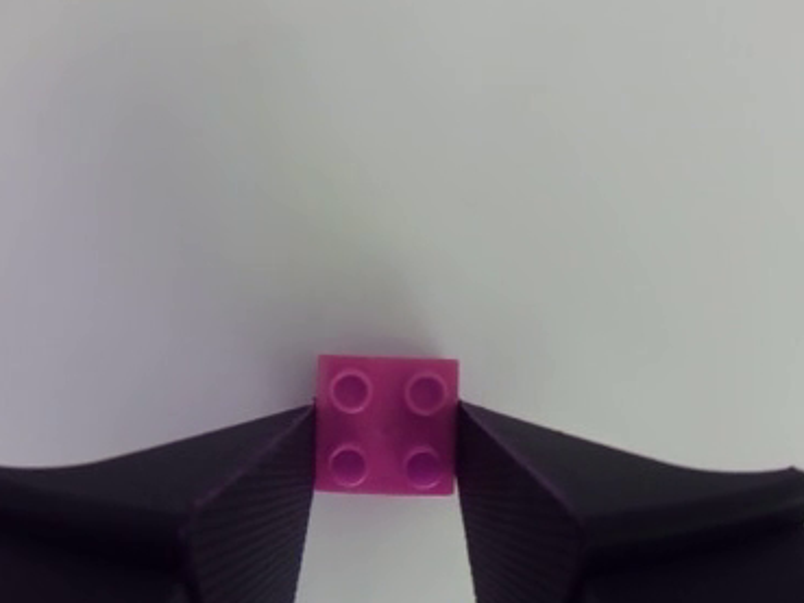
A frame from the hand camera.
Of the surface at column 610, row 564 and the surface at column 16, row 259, the surface at column 610, row 564 is higher.
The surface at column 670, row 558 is 8.7 cm above the table.
